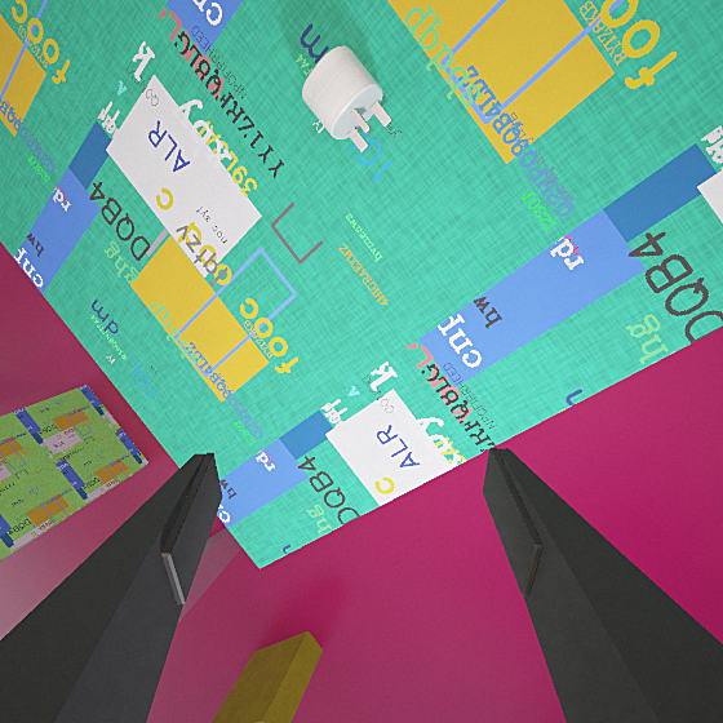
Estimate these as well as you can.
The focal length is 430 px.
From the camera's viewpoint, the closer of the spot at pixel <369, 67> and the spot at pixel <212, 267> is the spot at pixel <369, 67>.
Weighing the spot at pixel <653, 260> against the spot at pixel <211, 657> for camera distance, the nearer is the spot at pixel <653, 260>.
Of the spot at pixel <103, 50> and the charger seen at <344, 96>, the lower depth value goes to the charger seen at <344, 96>.
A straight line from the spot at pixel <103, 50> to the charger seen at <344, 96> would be 9.4 inches long.
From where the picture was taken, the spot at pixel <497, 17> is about 10.3 inches away.
